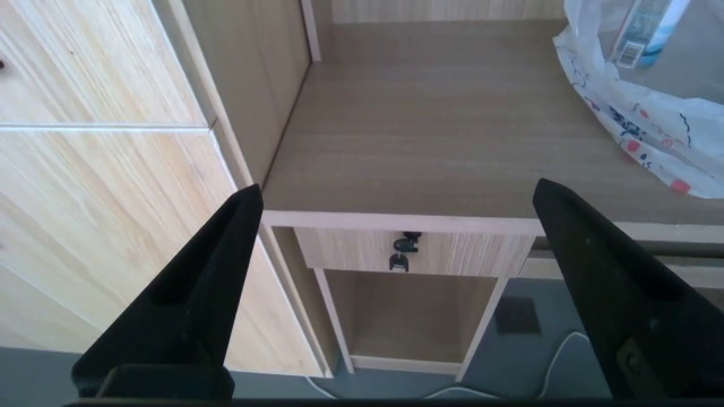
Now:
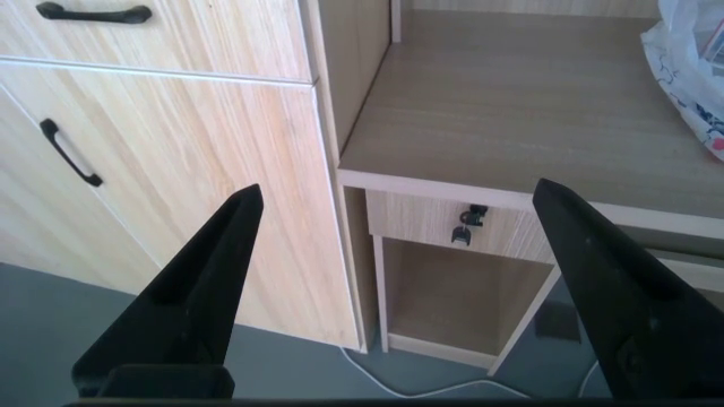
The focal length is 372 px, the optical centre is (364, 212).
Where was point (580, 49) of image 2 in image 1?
[501, 54]
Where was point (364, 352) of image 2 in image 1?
[330, 376]
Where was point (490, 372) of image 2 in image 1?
[457, 378]
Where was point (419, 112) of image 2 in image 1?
[343, 136]
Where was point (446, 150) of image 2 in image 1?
[372, 176]
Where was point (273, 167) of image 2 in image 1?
[188, 215]
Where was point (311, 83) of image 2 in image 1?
[207, 126]
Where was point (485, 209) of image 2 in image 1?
[419, 235]
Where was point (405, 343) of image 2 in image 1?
[369, 362]
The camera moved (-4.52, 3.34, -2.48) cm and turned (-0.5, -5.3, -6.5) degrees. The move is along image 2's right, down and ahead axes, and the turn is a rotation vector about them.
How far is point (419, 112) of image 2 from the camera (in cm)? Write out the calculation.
In image 1: (343, 136)
Lens distortion: small
Corrected for the turn = (343, 136) rotated by (0.5, 5.3, 6.5) degrees = (386, 133)
Disparity in x = 386 - 419 = -33 px
Pixels from centre = 386 - 364 = 22 px
Depth = (focal length · move right - pixels from centre · move ahead) / disparity = (372 · (-4.52) - 22 · (-2.48)) / (-33) = (-1681.44 - (-54.56)) / (-33) = -1626.88 / (-33) = 49.3 cm
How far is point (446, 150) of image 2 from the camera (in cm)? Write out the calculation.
In image 1: (372, 176)
Lens distortion: small
Corrected for the turn = (372, 176) rotated by (0.5, 5.3, 6.5) degrees = (411, 176)
Disparity in x = 411 - 446 = -35 px
Pixels from centre = 411 - 364 = 47 px
Depth = (focal length · move right - pixels from centre · move ahead) / disparity = (372 · (-4.52) - 47 · (-2.48)) / (-35) = (-1681.44 - (-116.56)) / (-35) = -1564.88 / (-35) = 44.7 cm
